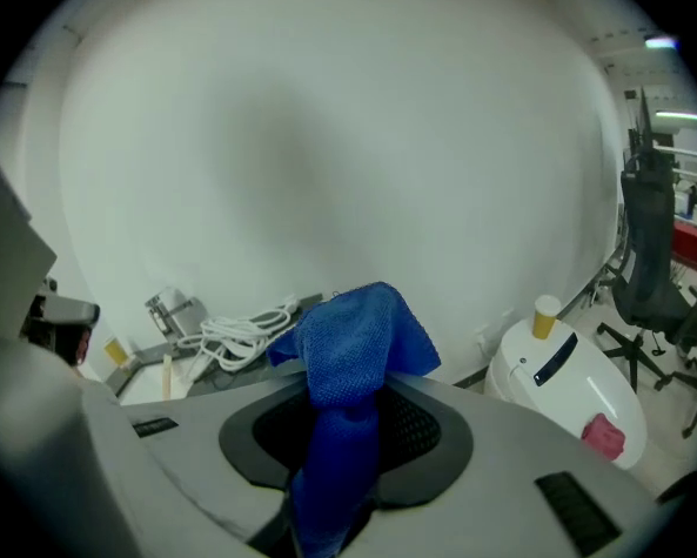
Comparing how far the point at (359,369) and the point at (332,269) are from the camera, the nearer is the point at (359,369).
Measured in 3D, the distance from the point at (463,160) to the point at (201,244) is 32.2 in.
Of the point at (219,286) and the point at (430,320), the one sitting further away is the point at (430,320).
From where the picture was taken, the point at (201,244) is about 16.3 in away.
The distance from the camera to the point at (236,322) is 14.2 in.
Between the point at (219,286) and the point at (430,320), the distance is 27.5 in.
